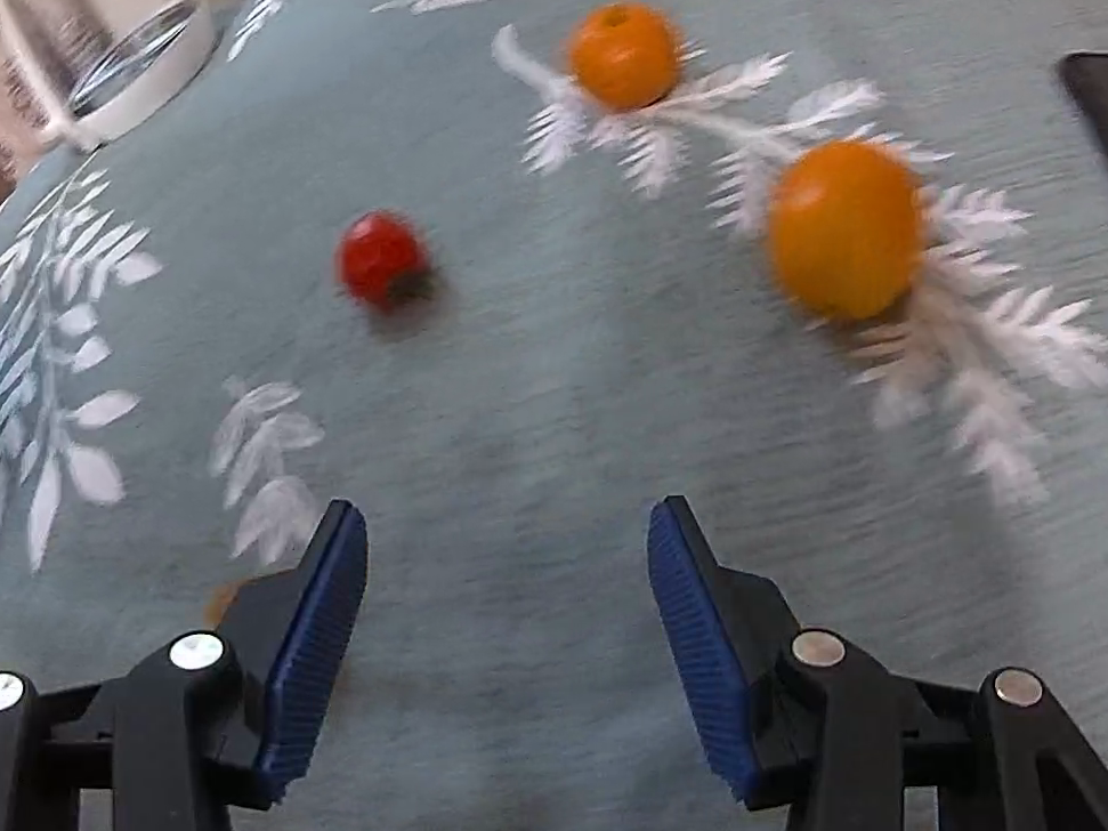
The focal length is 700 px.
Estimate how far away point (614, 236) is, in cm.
19.9
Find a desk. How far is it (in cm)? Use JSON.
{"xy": [515, 405], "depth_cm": 17.6}
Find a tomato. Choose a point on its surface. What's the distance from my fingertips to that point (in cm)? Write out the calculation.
Where the fingertips would meet: pixel (514, 527), depth ≈ 12.9 cm
Tomato: pixel (380, 257), depth ≈ 20.3 cm
Forward = object depth − fingertip depth = 20.3 − 12.9 = 7.4 cm
Right of the fingertips ≈ -3.9 cm
Down from the fingertips ≈ -5.9 cm
Total distance = √(forward² + right² + down²) = √(7.4² + (-3.9)² + (-5.9)²) = 10.2 cm
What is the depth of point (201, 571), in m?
0.179
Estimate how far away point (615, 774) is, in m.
0.112
